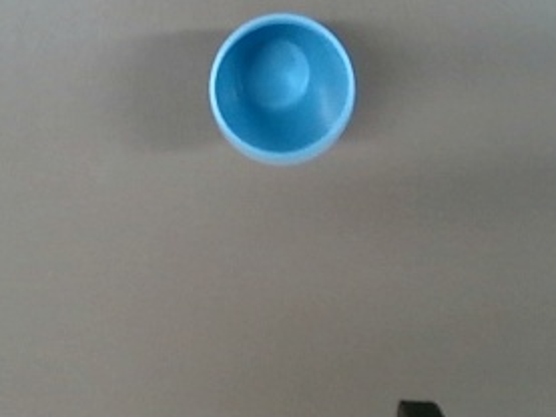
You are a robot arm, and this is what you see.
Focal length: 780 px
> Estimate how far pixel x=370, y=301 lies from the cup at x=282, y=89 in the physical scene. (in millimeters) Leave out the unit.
162
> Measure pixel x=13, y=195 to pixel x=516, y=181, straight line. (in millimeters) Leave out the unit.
342
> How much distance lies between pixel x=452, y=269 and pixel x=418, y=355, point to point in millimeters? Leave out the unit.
67
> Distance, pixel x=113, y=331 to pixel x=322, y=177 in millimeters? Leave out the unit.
182
